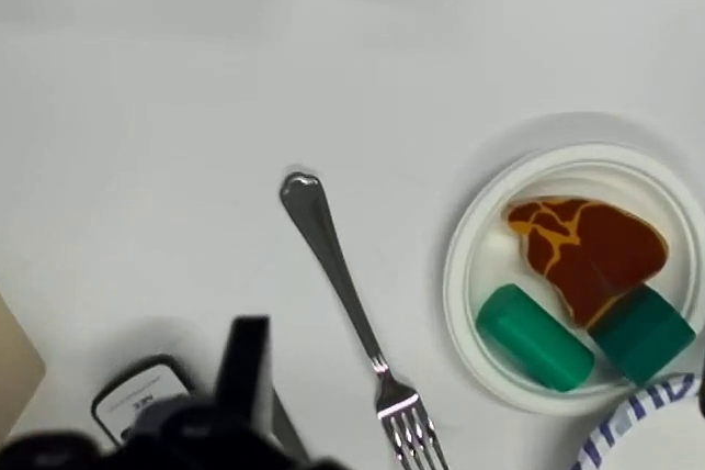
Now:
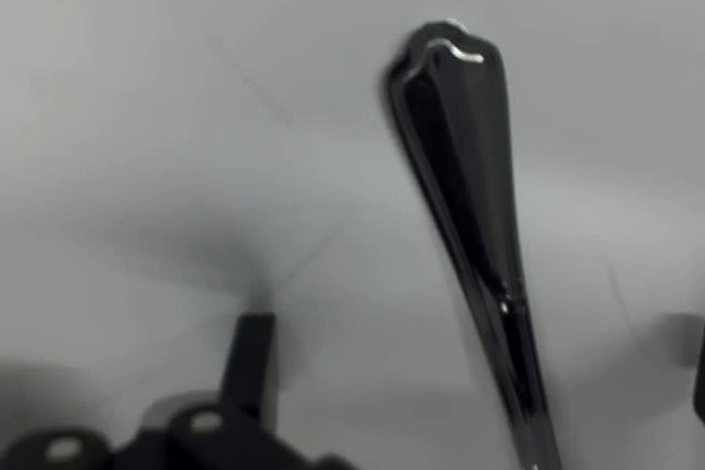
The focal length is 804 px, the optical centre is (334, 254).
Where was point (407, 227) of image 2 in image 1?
[297, 246]
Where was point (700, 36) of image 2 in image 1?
[389, 162]
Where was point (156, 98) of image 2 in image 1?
[200, 214]
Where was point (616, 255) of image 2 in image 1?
[377, 243]
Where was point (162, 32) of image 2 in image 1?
[199, 192]
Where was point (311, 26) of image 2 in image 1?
[251, 181]
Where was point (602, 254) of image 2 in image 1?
[372, 244]
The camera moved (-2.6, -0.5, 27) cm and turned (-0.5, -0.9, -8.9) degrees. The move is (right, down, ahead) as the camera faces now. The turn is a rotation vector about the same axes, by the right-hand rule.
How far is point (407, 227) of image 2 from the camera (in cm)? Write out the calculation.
In image 1: (297, 246)
Lens distortion: small
Corrected for the turn = (297, 246) rotated by (0.5, 0.9, 8.9) degrees = (312, 234)
Parallax in x = 312 - 407 = -95 px
Pixels from centre = 312 - 334 = -22 px
Depth = (focal length · move right - pixels from centre · move ahead) / parallax = (804 · (-2.6) - (-22) · 27) / (-95) = (-2090.4 - (-594)) / (-95) = -1496.4 / (-95) = 15.8 cm
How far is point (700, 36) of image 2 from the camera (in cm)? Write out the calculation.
In image 1: (389, 162)
Lens distortion: small
Corrected for the turn = (389, 162) rotated by (0.5, 0.9, 8.9) degrees = (416, 165)
Parallax in x = 416 - 700 = -284 px
Pixels from centre = 416 - 334 = 82 px
Depth = (focal length · move right - pixels from centre · move ahead) / parallax = (804 · (-2.6) - 82 · 27) / (-284) = (-2090.4 - 2214) / (-284) = -4304.4 / (-284) = 15.2 cm
